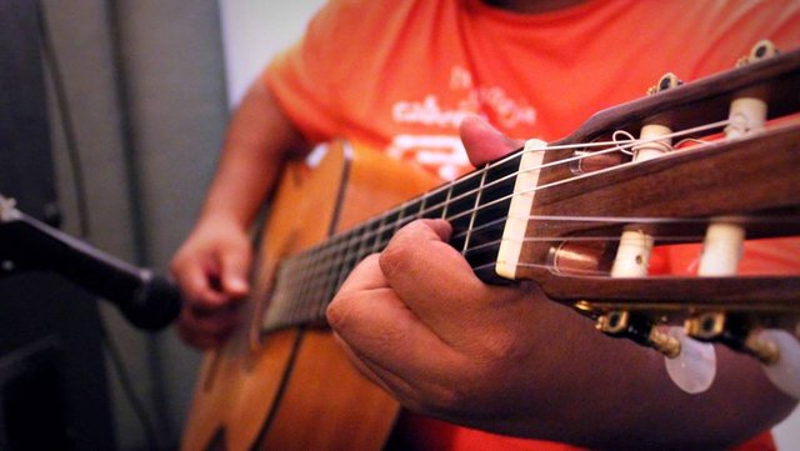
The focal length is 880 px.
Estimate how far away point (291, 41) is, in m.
0.802
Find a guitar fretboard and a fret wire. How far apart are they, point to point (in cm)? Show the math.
Guitar fretboard: pixel (373, 235), depth ~ 53.7 cm
Fret wire: pixel (474, 213), depth ~ 42.1 cm
Difference across the image ~ 5.3 cm
Depth difference = 53.7 - 42.1 = 11.6 cm
Distance = sqrt(difference across the image**2 + depth difference**2) = sqrt(5.3**2 + 11.6**2) = 12.8 cm
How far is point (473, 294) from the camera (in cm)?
39.1
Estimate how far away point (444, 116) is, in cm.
61.9
